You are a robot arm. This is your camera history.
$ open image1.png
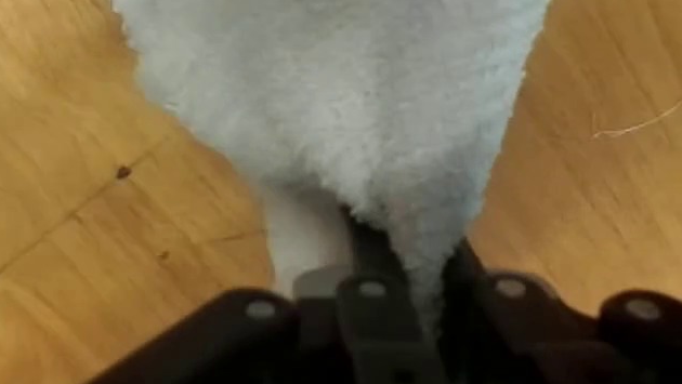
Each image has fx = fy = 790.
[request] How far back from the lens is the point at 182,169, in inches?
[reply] The point at 182,169 is at a depth of 12.8 inches.
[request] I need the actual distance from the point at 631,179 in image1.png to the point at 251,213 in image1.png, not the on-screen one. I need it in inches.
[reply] The segment joining the point at 631,179 in image1.png and the point at 251,213 in image1.png has a length of 6.7 inches.
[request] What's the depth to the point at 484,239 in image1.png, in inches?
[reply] The depth of the point at 484,239 in image1.png is 14.5 inches.
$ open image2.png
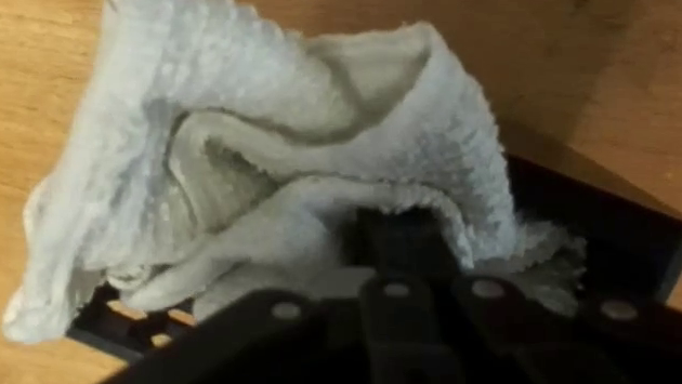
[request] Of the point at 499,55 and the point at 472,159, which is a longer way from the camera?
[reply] Ranking the point at 499,55 and the point at 472,159 by depth, the farther comes out as the point at 499,55.
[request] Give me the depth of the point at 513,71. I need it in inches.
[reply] Along the camera's viewing axis, the point at 513,71 is 11.8 inches out.
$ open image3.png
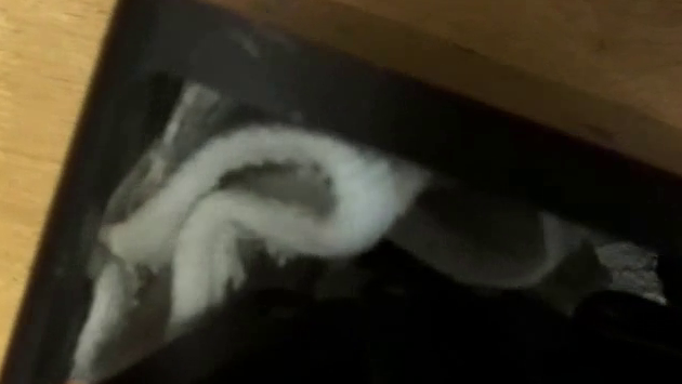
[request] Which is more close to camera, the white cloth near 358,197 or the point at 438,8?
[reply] Out of the white cloth near 358,197 and the point at 438,8, closest to the camera is the white cloth near 358,197.
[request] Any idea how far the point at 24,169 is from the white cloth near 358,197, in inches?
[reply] As the crow flies, the point at 24,169 to the white cloth near 358,197 is 5.5 inches.
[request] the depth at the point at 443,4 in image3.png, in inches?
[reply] In camera coordinates, the point at 443,4 in image3.png has a depth of 8.9 inches.
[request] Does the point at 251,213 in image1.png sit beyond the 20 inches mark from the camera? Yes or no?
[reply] No
